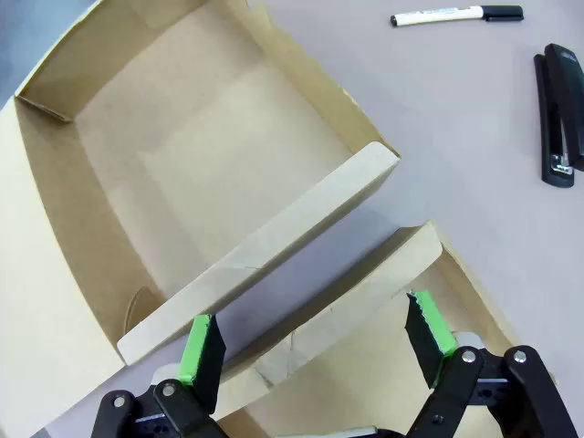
Operator: From the camera's viewpoint, is the surface at <505, 61> closer in than the surface at <226, 267>? Return a boolean.
Robot: false
Operator: How far into the scene is the surface at <505, 394>, counting from the camera? I need it in millimetres.
Robot: 79 mm
Operator: What's the 3D distance the surface at <530, 322> to the surface at <130, 237>? I need it in millimetres.
Robot: 340 mm
Operator: How far off is the surface at <416, 181> from whoever took this picture? I need it in millimetres.
Robot: 233 mm
Operator: At what distance from the camera does the surface at <306, 413> appear? I need it in millimetres.
Robot: 229 mm
Operator: depth of the surface at <130, 237>
I need it in millimetres.
Robot: 255 mm
Operator: Estimate depth: the surface at <530, 322>. I need it in millimetres.
Robot: 213 mm
